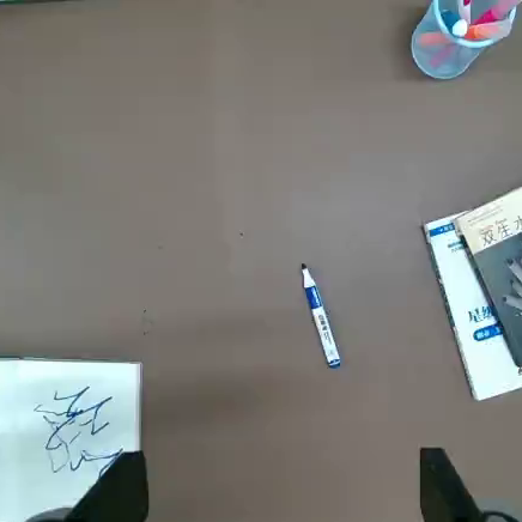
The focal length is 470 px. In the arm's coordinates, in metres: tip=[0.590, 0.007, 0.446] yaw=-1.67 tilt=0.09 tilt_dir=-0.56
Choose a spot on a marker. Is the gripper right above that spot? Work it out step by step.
Marker: pixel (322, 316)
Going straight down, the gripper lands at: (294, 319)
Error right in the image ≈ 0.035 m
Error up in the image ≈ 0.003 m
Image right, in the arm's axes = (cos(yaw), sin(yaw)) = (cos(-1.67), sin(-1.67)) = (-0.099, -0.995)
Image up, in the arm's axes = (-sin(yaw), cos(yaw)) = (0.995, -0.099)
Move = error right × image right + error up × image up = 0.035 × (-0.099, -0.995) + 0.003 × (0.995, -0.099) = (0.000, -0.035) m
New position = tip + move = (0.590, 0.007) + (0.000, -0.035) = (0.590, -0.028) m
Distance to move = √(0.000² + (-0.035)²) = 0.035 m
Lined up (within 0.02 m)? 0.035 ≥ 0.02, so no
